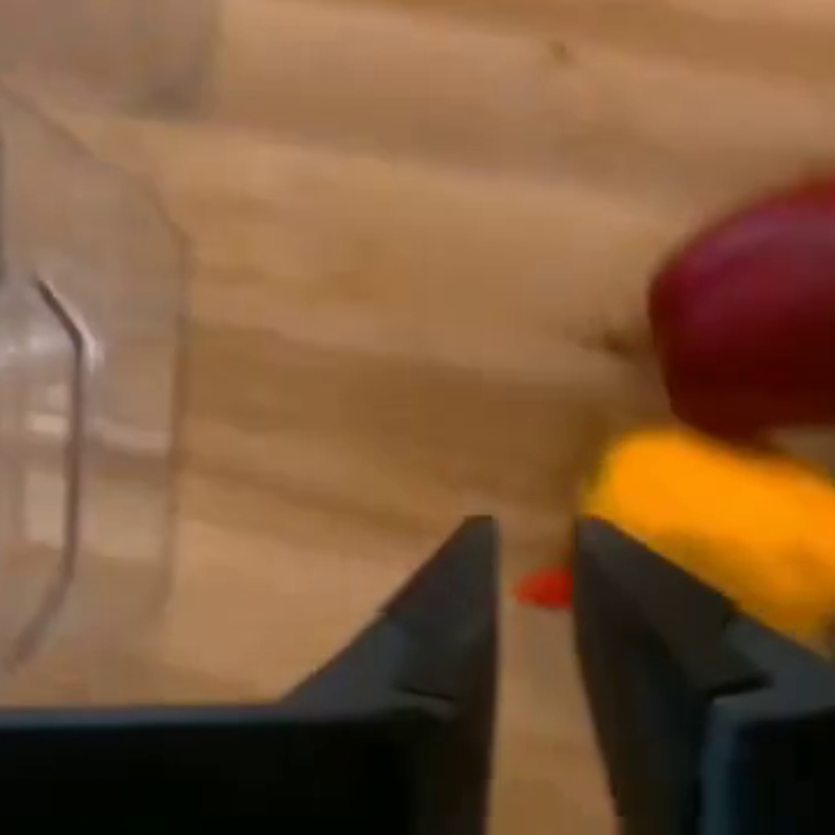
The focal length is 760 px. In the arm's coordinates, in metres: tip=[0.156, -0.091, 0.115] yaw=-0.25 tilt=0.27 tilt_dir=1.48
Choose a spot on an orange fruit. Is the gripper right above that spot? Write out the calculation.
Orange fruit: pixel (738, 532)
Where the gripper would land: (529, 437)
Error right in the picture: about 0.055 m
Error up in the picture: about -0.021 m
Picture right, in the arm's axes = (cos(yaw), sin(yaw)) = (cos(-0.25), sin(-0.25)) = (0.969, -0.247)
Picture up, in the arm's axes = (-sin(yaw), cos(yaw)) = (0.247, 0.969)
Move = error right * picture right + error up * picture up = 0.055 * (0.969, -0.247) + (-0.021) * (0.247, 0.969) = (0.048, -0.034) m
New position = tip + move = (0.156, -0.091) + (0.048, -0.034) = (0.204, -0.125) m
Distance to move = sqrt(0.048^2 + (-0.034)^2) = 0.059 m
Lined up (within 0.02 m)? 0.059 >= 0.02, so no
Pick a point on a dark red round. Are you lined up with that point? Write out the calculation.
Dark red round: pixel (822, 295)
Where the gripper would land: (529, 437)
Error right in the picture: about 0.071 m
Error up in the picture: about 0.042 m
Picture right, in the arm's axes = (cos(yaw), sin(yaw)) = (cos(-0.25), sin(-0.25)) = (0.969, -0.247)
Picture up, in the arm's axes = (-sin(yaw), cos(yaw)) = (0.247, 0.969)
Move = error right * picture right + error up * picture up = 0.071 * (0.969, -0.247) + 0.042 * (0.247, 0.969) = (0.079, 0.023) m
New position = tip + move = (0.156, -0.091) + (0.079, 0.023) = (0.235, -0.068) m
Distance to move = sqrt(0.079^2 + 0.023^2) = 0.082 m
Lined up (within 0.02 m)? 0.082 >= 0.02, so no
